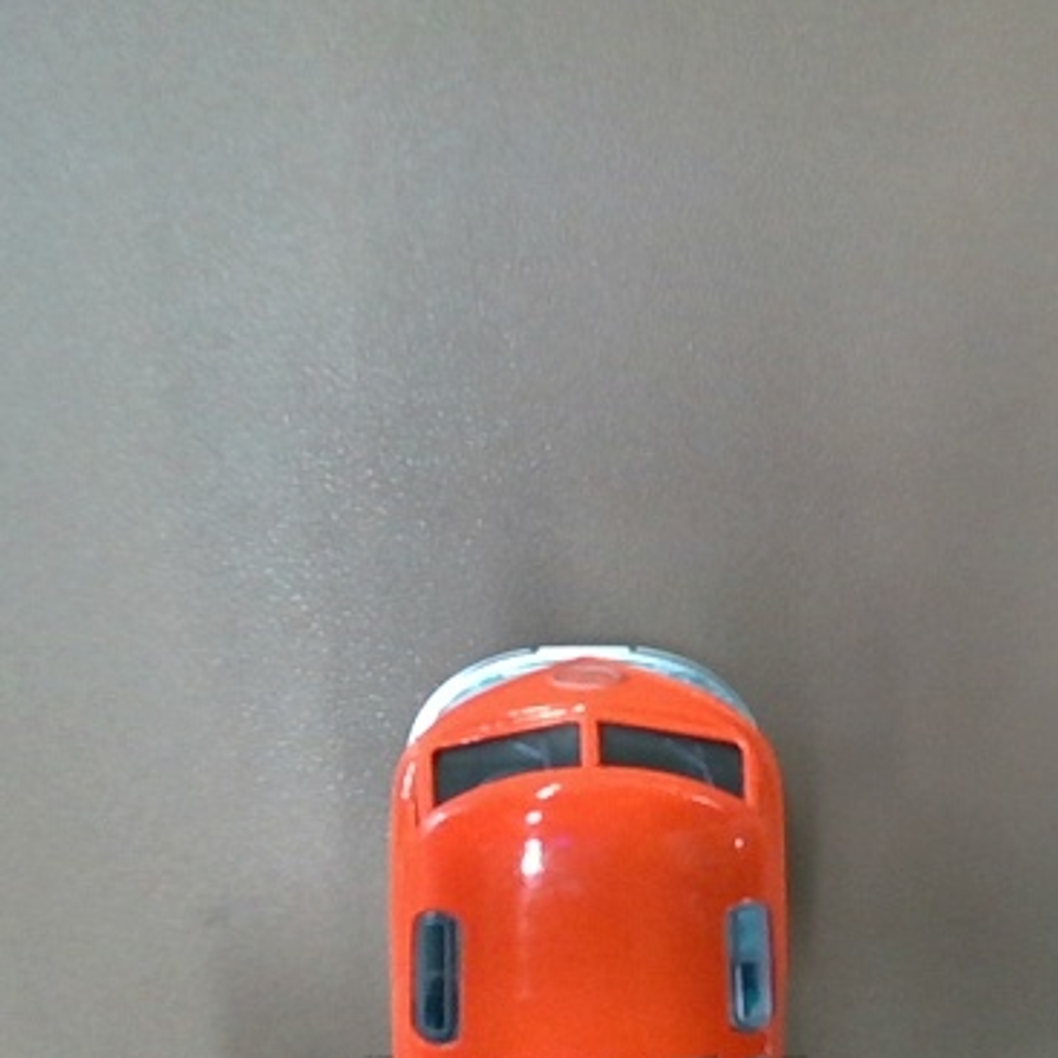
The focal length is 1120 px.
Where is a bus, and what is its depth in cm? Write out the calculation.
Location: (583, 808)
Endpoints: (393, 1011), (782, 1007)
Apparent size = sqrt((782 - 393)**2 + (1011 - 1007)**2) = 389 px
Actual size ~ 4.4 cm
Distance = focal length * actual size / apparent size = 1120 * 4.4 / 389 = 12.7 cm
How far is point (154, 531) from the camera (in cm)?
16.1
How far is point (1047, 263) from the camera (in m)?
0.167
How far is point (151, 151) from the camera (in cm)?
15.7
